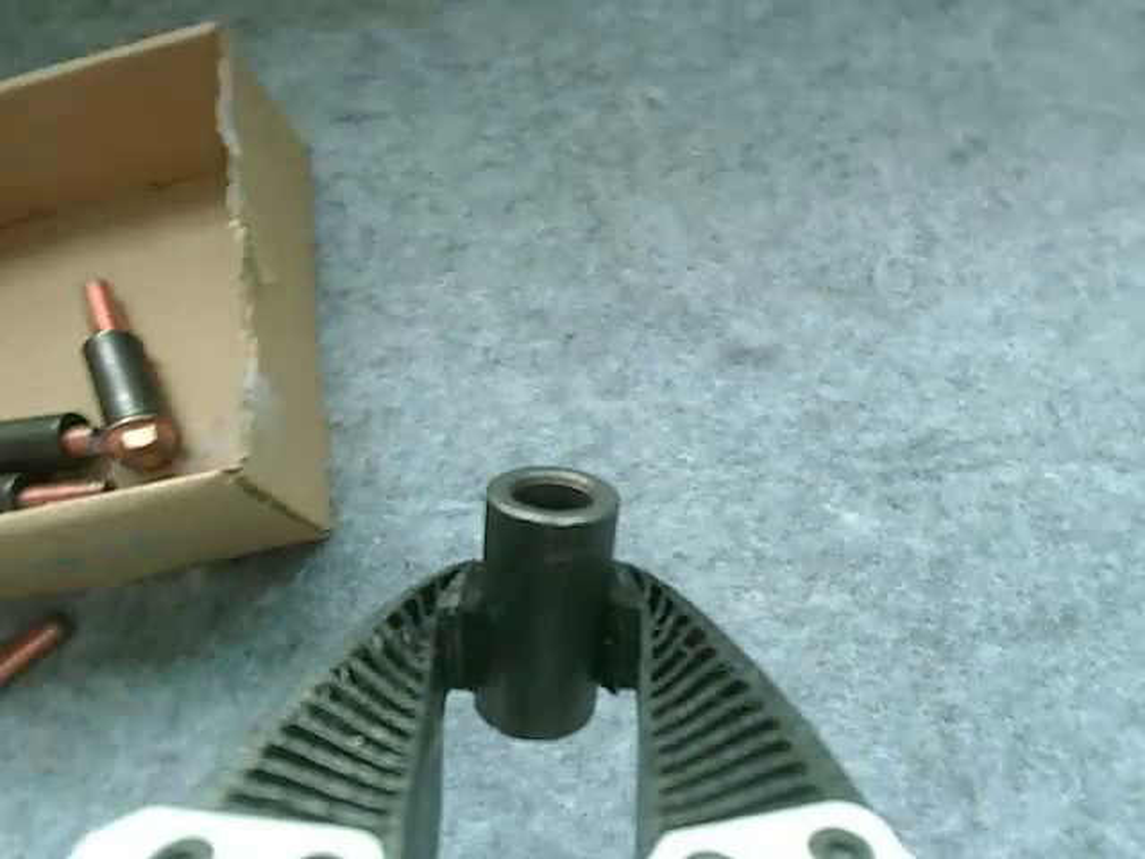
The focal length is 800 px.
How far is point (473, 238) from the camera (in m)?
0.26
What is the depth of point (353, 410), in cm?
24.2
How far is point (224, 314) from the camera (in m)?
0.26
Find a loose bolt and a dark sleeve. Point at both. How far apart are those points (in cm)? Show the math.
Loose bolt: pixel (27, 650), depth ~ 22.1 cm
Dark sleeve: pixel (546, 539), depth ~ 10.7 cm
Gap across the image ~ 15.6 cm
Depth gap = 22.1 - 10.7 = 11.4 cm
Distance = sqrt(gap across the image**2 + depth gap**2) = sqrt(15.6**2 + 11.4**2) = 19.3 cm
